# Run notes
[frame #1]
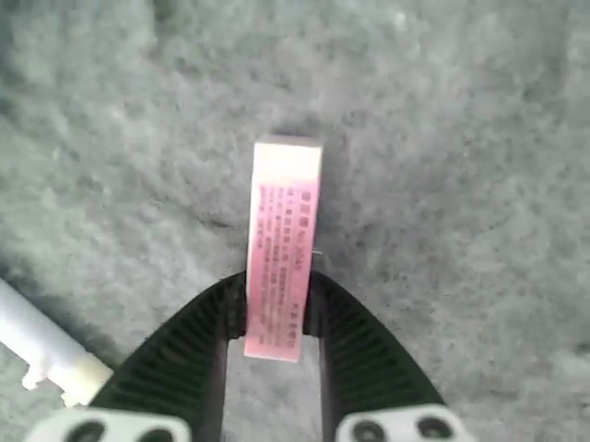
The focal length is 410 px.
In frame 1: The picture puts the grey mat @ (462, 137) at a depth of 10.7 cm.
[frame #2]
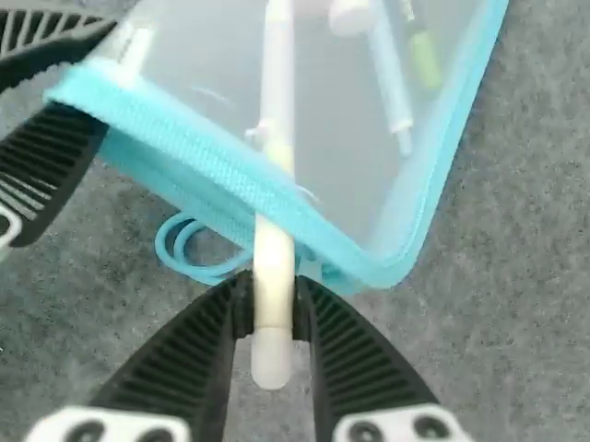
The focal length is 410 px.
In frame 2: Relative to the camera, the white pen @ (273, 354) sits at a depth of 13.0 cm.
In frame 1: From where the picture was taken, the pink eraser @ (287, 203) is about 10.1 cm away.
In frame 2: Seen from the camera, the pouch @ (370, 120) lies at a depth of 22.8 cm.
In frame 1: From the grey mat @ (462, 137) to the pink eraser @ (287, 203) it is 4.8 cm.
